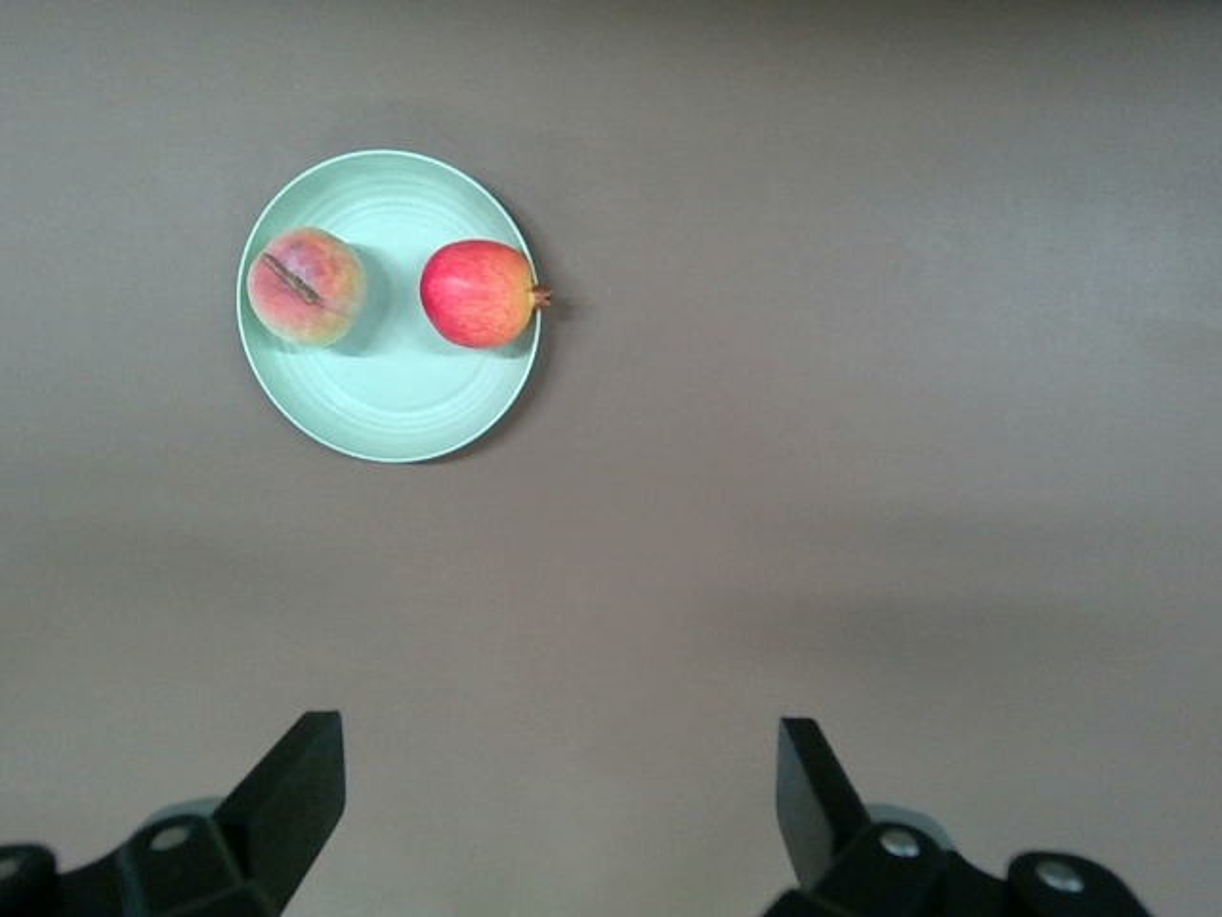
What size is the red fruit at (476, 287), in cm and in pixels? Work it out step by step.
Physical size ≈ 7.6 cm
Opposite edges: (446, 246), (514, 339)
Size in pixels = √((514 − 446)² + (339 − 246)²) = 115 px
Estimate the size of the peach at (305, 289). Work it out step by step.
Physical size ≈ 8.0 cm
Opposite edges: (276, 332), (339, 239)
Size in pixels = √((339 − 276)² + (332 − 239)²) = 112 px
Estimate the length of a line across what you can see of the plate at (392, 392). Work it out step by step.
Physical size ≈ 22.8 cm
Opposite edges: (388, 151), (388, 461)
Size in pixels = 461 − 151 = 310 px
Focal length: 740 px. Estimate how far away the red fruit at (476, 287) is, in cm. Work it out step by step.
Distance from the camera = focal length × physical size / size in pixels = 740 × 7.6 / 115 = 48.9 cm
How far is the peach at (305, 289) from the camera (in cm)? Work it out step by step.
Distance from the camera = focal length × physical size / size in pixels = 740 × 8.0 / 112 = 52.9 cm
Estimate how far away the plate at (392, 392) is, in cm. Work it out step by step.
Distance from the camera = focal length × physical size / size in pixels = 740 × 22.8 / 310 = 54.4 cm
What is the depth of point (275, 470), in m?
0.591
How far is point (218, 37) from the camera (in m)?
0.539
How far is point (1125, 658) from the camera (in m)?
0.603
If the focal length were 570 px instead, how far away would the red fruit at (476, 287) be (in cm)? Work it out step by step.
Distance from the camera = focal length × physical size / size in pixels = 570 × 7.6 / 115 = 37.7 cm
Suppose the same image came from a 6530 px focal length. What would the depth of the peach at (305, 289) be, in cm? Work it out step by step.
Distance from the camera = focal length × physical size / size in pixels = 6530 × 8.0 / 112 = 466.4 cm
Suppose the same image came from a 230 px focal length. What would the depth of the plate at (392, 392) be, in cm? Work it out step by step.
Distance from the camera = focal length × physical size / size in pixels = 230 × 22.8 / 310 = 16.9 cm
